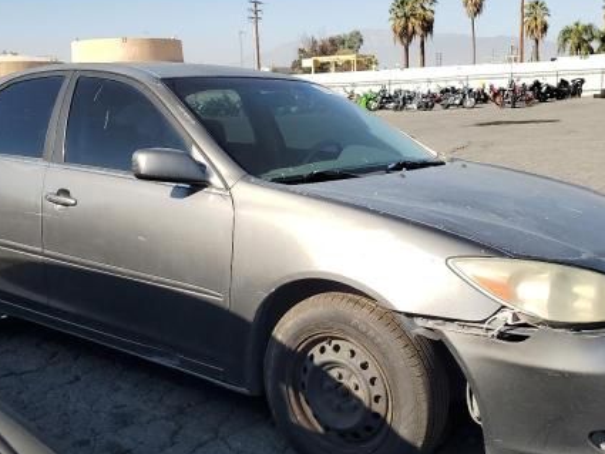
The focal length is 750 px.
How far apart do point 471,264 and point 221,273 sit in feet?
3.42

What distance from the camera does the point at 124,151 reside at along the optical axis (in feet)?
11.5

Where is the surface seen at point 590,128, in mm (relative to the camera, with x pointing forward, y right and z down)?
(19998, 7591, -2587)

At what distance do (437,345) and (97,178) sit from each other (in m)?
1.80

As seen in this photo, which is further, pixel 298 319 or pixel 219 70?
pixel 219 70

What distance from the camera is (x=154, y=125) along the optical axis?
3.43 metres

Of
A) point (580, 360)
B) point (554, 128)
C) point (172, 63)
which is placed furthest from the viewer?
point (554, 128)

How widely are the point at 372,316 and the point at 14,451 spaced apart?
1392 mm

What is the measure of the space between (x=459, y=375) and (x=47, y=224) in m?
2.15

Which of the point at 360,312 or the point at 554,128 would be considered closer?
the point at 360,312

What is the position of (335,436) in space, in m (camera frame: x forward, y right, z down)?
(2.82, 0.12, 0.79)

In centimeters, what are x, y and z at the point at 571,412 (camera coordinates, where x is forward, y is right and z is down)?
(234, 84, 58)

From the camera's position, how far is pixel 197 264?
309 centimetres

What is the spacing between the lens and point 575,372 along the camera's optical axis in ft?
7.60

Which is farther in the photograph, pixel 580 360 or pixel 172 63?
pixel 172 63

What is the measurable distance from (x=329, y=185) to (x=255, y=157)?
397mm

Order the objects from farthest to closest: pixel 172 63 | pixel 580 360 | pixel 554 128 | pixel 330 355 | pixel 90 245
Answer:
pixel 554 128 > pixel 172 63 > pixel 90 245 > pixel 330 355 > pixel 580 360

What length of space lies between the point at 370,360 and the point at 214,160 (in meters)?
1.09

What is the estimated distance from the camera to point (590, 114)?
27.1 metres

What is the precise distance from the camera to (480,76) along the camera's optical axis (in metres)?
50.0

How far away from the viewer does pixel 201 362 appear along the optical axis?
3.16m

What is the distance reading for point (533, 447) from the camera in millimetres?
2419

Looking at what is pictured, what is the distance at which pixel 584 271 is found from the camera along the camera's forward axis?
97.4 inches
